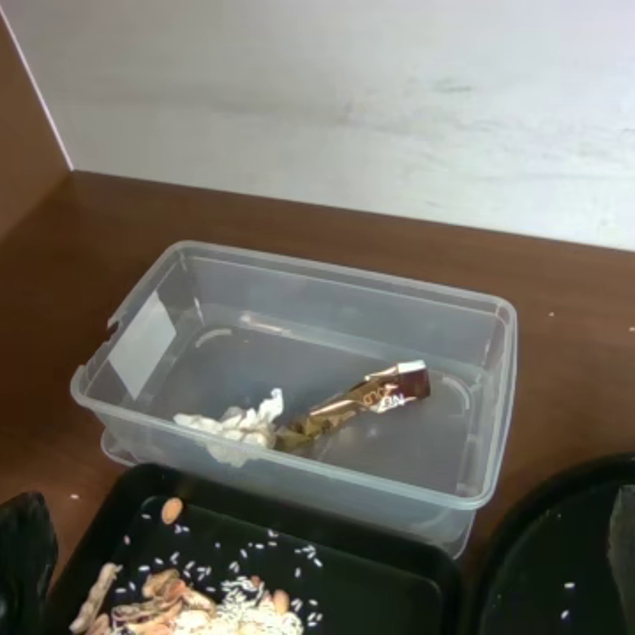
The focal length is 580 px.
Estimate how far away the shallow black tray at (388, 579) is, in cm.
42.4
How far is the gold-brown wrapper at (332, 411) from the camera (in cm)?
50.5
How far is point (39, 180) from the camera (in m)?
0.76
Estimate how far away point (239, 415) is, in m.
0.47
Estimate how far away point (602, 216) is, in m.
0.63
